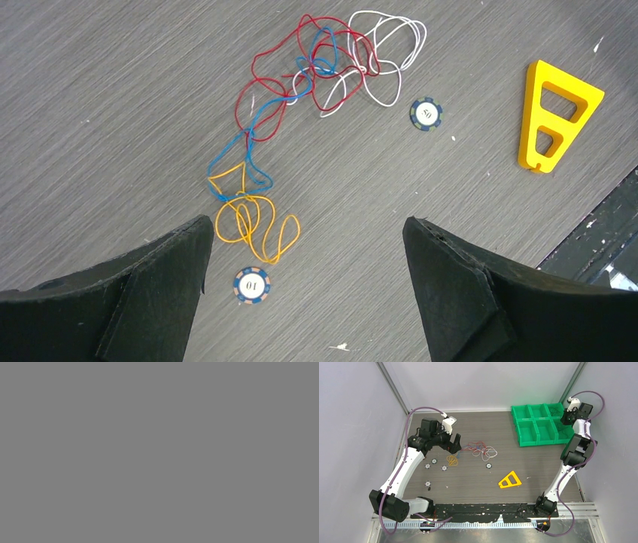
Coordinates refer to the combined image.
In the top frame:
### How much more forward travel do the fingers need to be level with the yellow triangular block at (566, 82)? Measure in cm. Roughly is fine. Answer in JSON.
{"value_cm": 26}

### Operator check: the yellow triangular block at (566, 82) left or right of TCP? Answer in JSON.
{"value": "right"}

